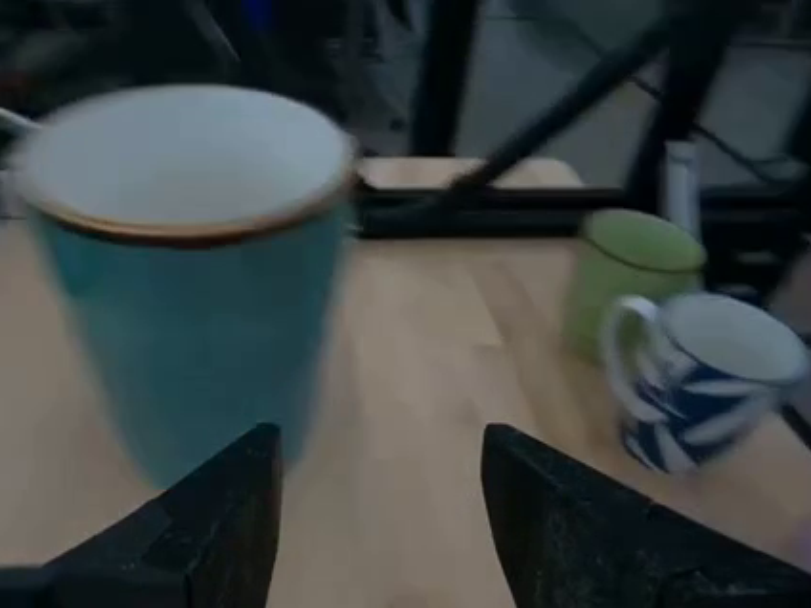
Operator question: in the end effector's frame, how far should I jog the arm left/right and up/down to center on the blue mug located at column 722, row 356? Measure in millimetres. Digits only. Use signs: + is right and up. [+215, -71]
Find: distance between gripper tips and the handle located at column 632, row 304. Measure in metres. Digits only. 0.36
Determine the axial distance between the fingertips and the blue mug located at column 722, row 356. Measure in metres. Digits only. 0.24
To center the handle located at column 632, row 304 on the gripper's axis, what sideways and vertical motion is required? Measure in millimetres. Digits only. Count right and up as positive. [+187, -58]
